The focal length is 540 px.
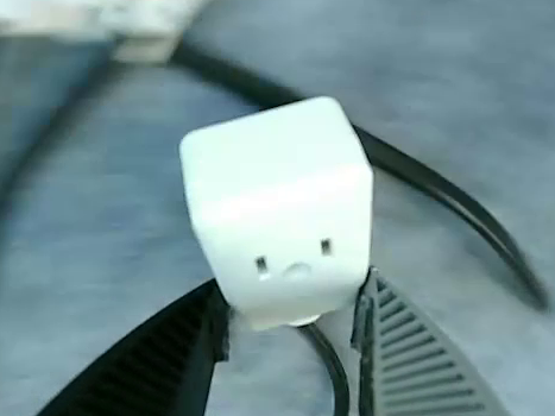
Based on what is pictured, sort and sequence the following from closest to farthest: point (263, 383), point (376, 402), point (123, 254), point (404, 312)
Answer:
point (376, 402), point (404, 312), point (123, 254), point (263, 383)

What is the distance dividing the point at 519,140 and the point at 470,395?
0.233 ft

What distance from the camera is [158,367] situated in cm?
9.8

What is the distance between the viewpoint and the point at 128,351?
0.100 metres

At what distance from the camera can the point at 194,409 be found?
105 millimetres

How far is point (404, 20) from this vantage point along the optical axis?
0.125 meters

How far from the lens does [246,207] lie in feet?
0.311

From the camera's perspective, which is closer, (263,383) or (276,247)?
(276,247)

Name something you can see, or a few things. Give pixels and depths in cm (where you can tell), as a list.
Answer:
- black cable [449,202]
- white cube-shaped outlet socket [277,202]: 9.5 cm

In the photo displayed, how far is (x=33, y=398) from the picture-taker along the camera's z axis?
169mm

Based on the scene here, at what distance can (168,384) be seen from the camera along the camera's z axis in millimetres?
95

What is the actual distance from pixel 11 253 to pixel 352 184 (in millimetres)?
94

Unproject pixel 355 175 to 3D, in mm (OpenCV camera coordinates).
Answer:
(14, -6, 95)

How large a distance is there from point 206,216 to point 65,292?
0.230ft

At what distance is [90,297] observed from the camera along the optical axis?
5.75 inches

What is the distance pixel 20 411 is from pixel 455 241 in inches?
5.77

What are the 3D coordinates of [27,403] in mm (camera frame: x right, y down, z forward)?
(-81, 63, 170)

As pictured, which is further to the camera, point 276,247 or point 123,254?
point 123,254
